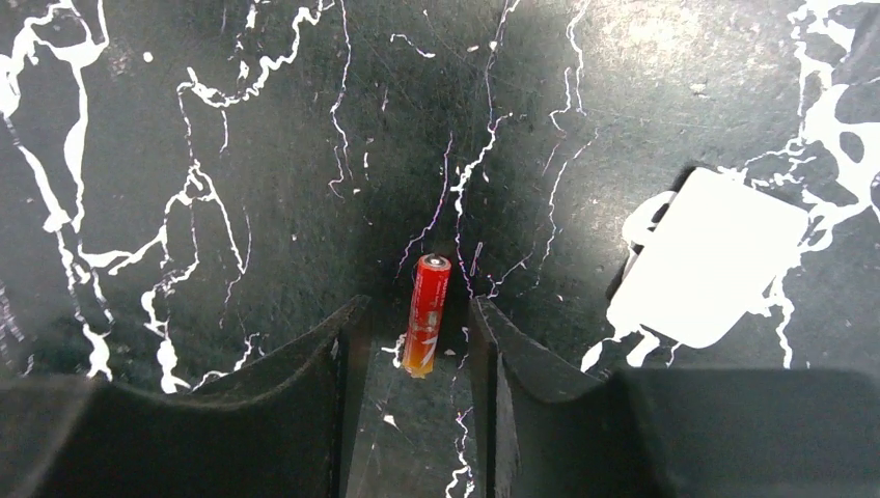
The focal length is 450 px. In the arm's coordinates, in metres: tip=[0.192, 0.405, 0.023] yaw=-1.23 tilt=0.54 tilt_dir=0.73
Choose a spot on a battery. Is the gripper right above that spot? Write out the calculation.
Battery: at (435, 267)
Going straight down, the gripper lands at: (417, 306)
Error right in the picture ≈ 0.007 m
Error up in the picture ≈ 0.016 m
Picture right, in the arm's axes = (cos(yaw), sin(yaw)) = (cos(-1.23), sin(-1.23)) = (0.334, -0.942)
Picture up, in the arm's axes = (-sin(yaw), cos(yaw)) = (0.942, 0.334)
Move = error right × picture right + error up × picture up = 0.007 × (0.334, -0.942) + 0.016 × (0.942, 0.334) = (0.017, -0.001) m
Goal = tip + move = (0.192, 0.405) + (0.017, -0.001) = (0.209, 0.404) m
Length of the move = √(0.017² + (-0.001)²) = 0.017 m
Lined up (within 0.02 m)? 0.017 < 0.02, so yes
